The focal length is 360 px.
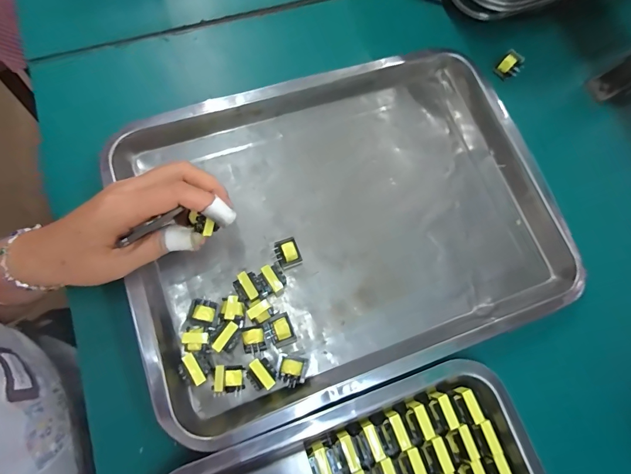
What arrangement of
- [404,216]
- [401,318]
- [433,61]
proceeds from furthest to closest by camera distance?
[433,61] → [404,216] → [401,318]

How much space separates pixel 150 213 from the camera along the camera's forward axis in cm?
23.5

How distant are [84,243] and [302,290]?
167 millimetres

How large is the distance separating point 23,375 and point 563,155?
2.217 feet

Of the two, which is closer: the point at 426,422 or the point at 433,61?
the point at 426,422

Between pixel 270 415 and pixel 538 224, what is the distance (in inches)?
11.74

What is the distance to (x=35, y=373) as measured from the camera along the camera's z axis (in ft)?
0.95

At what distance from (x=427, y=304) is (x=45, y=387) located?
32.6cm

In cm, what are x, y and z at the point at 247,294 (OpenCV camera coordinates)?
(-5.5, 4.7, 29.3)

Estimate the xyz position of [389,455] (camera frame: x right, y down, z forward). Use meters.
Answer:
(0.054, 0.161, 0.264)

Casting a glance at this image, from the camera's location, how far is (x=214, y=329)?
0.934 ft

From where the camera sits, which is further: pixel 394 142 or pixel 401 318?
pixel 394 142

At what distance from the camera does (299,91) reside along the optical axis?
1.154 ft

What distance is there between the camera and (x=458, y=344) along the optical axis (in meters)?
0.29

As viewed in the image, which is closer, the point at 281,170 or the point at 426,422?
the point at 426,422

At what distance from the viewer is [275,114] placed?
0.36 meters

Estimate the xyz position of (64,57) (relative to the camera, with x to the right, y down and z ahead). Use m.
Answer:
(-0.261, -0.187, 0.372)

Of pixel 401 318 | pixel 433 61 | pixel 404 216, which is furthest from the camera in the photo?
pixel 433 61

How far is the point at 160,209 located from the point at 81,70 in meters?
0.26

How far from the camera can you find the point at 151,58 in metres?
0.39

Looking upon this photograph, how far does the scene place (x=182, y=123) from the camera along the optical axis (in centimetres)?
33.1

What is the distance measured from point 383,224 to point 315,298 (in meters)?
0.10

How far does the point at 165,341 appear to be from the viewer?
0.29 meters
